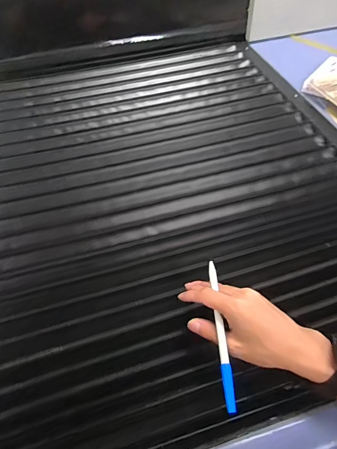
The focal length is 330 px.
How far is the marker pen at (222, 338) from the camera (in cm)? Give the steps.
Edges: (210, 261), (232, 415)
True span across the view ≈ 18.3 cm
Apparent span = √((232 - 210)² + (415 - 261)²) = 156 px
Distance = focal length × true span / apparent span = 330 × 18.3 / 156 = 38.7 cm
